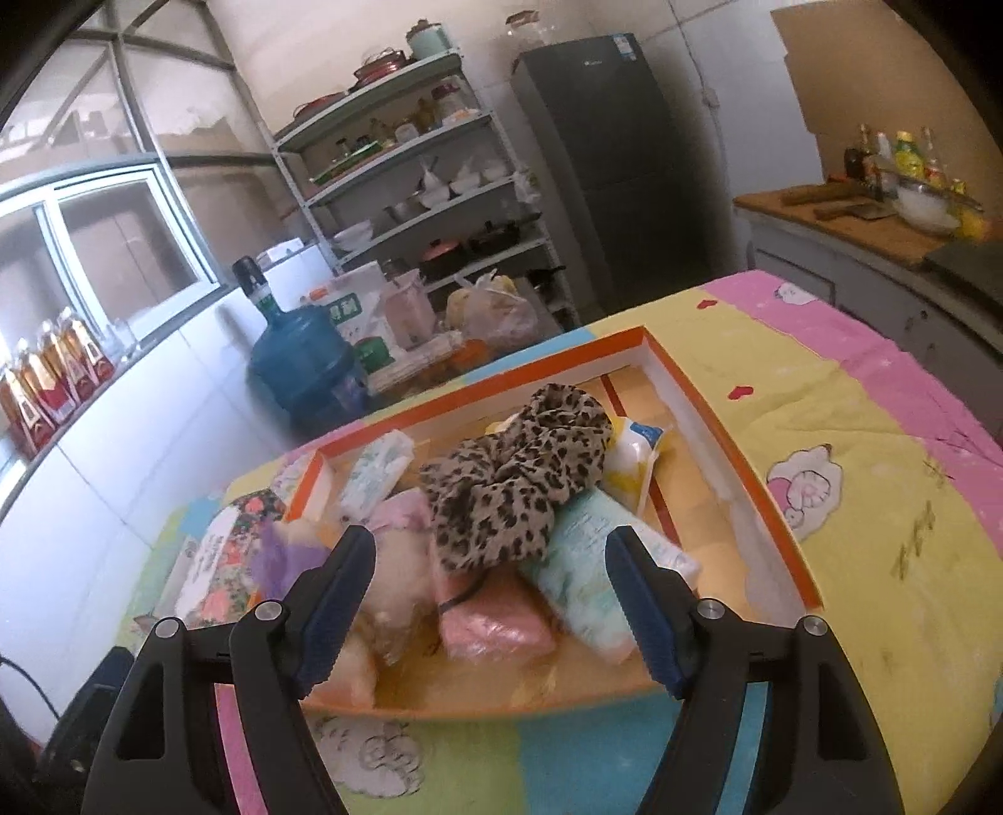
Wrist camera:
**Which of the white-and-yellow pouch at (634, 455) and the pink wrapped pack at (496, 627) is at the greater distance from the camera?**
the white-and-yellow pouch

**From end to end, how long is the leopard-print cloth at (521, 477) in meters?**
about 0.101m

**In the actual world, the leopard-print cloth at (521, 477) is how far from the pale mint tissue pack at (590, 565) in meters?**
about 0.047m

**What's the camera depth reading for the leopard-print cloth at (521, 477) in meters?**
about 0.162m

